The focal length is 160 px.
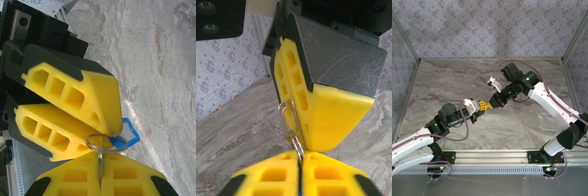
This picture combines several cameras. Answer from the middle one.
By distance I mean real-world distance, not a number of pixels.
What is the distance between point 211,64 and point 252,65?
0.746 feet

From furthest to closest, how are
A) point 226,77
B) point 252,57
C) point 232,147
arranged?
point 252,57
point 226,77
point 232,147

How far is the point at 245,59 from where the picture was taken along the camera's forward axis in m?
0.805

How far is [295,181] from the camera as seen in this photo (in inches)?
2.36

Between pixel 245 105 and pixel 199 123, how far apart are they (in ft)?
0.597

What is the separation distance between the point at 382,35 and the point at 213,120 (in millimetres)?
710

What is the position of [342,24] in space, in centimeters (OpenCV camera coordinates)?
(2.7, -4.2, 9.0)

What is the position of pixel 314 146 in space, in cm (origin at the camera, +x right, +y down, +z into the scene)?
(1.1, 2.5, 8.3)

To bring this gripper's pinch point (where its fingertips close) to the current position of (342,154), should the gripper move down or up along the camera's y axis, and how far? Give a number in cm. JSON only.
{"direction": "down", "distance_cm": 10.5}

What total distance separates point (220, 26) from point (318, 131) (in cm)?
8.7

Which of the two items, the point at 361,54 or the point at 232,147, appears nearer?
the point at 361,54

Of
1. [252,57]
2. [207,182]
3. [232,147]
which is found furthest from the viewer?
[252,57]

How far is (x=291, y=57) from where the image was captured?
0.087 metres

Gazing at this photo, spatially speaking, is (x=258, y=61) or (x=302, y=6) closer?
(x=302, y=6)

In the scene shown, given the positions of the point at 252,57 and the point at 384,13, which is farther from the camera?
the point at 252,57

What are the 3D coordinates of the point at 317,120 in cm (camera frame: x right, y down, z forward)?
(1.1, 1.0, 7.4)

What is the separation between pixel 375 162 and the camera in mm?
363

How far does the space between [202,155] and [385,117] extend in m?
0.559

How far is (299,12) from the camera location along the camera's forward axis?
8.1 cm

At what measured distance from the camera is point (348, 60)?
7.8 cm

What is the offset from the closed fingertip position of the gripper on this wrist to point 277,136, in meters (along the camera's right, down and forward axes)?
(-0.054, 0.080, 0.394)

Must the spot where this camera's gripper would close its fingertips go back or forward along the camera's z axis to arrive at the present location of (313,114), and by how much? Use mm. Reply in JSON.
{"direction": "back", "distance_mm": 19}

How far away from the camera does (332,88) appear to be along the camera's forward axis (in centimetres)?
7.0

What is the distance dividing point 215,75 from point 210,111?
0.496 feet

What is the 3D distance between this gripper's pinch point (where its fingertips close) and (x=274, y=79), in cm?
5.5

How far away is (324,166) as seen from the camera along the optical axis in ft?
0.231

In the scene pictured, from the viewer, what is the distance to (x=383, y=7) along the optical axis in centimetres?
8.4
